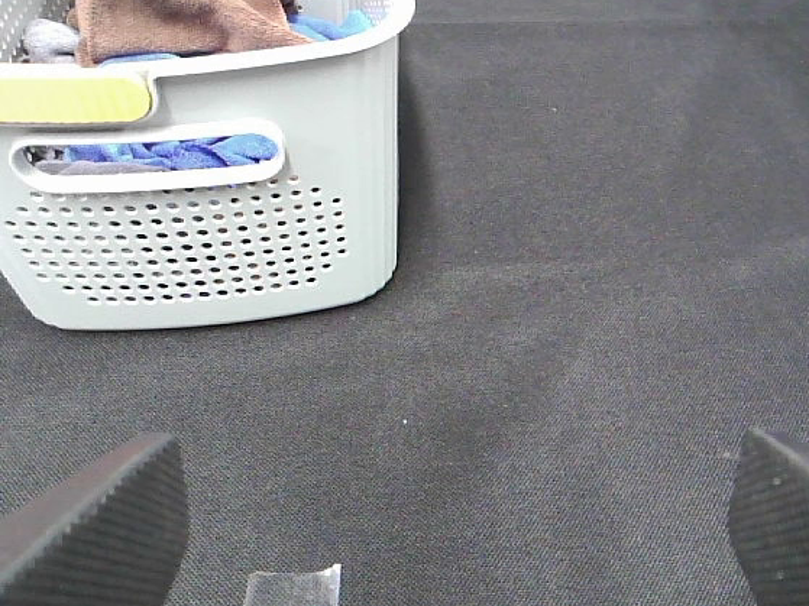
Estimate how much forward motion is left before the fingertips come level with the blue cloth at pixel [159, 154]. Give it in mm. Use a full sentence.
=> For the fingertips to be even with the blue cloth at pixel [159, 154], the arm must advance 316 mm.
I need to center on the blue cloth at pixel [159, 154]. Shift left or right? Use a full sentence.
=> With respect to the fingers, the blue cloth at pixel [159, 154] is located on the left.
